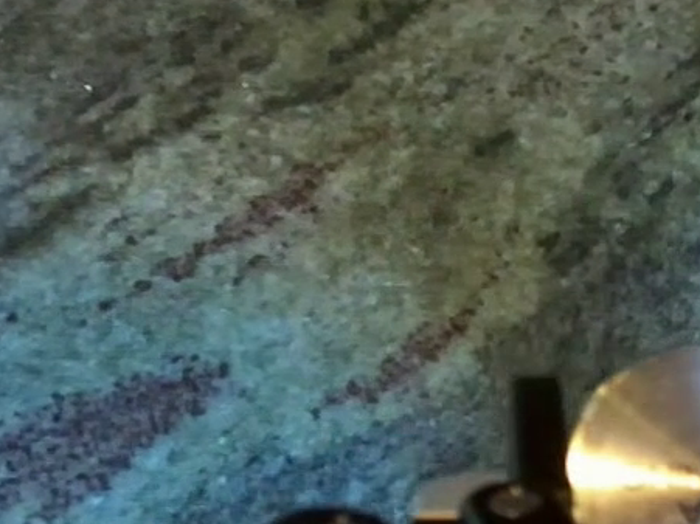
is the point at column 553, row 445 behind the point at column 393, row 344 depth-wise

no

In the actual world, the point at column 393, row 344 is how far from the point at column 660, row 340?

72mm

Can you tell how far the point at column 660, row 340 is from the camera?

300mm

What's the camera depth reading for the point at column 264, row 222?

315mm

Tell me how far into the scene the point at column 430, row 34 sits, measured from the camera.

349mm

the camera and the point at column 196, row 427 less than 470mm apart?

yes

